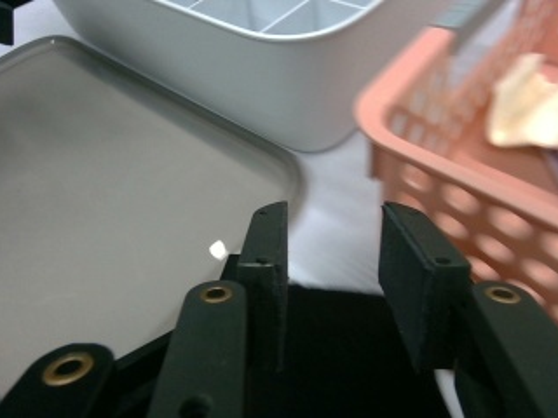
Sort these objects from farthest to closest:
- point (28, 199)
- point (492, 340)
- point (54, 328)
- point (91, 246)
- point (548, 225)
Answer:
1. point (28, 199)
2. point (91, 246)
3. point (54, 328)
4. point (548, 225)
5. point (492, 340)

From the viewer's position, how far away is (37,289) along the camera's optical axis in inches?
7.78

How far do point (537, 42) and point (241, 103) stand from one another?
19.3 centimetres

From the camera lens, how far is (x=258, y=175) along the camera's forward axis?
22.1 centimetres

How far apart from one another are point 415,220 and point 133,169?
0.639 ft

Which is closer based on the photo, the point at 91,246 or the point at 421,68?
the point at 421,68

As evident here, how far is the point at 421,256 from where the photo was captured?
0.07 metres

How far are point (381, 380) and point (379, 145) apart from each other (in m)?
0.10

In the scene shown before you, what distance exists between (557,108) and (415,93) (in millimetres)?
98

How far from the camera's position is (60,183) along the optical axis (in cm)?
24.2

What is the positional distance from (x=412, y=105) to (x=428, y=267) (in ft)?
0.27

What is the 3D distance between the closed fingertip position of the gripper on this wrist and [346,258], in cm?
7.5

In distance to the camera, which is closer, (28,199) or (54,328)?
(54,328)

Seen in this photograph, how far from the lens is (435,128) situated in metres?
0.16

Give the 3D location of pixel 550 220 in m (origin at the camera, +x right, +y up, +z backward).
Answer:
(0.067, -0.003, -0.089)

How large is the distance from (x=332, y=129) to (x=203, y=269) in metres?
0.10

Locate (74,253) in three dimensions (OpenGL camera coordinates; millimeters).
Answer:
(-109, -24, -208)

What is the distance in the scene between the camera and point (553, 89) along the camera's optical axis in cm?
19.2

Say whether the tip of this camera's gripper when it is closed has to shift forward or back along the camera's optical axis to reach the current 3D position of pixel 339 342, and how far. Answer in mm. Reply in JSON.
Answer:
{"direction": "forward", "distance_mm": 49}

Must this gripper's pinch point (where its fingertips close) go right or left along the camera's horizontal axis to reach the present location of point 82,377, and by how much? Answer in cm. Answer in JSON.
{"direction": "left", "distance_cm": 4.4}

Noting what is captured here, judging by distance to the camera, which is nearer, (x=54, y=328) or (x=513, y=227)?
(x=513, y=227)

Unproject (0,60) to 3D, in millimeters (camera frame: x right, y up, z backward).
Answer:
(-235, 126, -334)

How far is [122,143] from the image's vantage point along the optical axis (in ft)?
0.84

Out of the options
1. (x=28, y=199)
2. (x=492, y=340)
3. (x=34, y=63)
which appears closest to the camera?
(x=492, y=340)

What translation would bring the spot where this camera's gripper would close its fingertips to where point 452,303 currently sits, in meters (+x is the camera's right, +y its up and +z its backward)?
(0.018, -0.010, 0.039)

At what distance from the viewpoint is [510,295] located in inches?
2.71

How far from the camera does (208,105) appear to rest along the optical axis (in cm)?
25.3
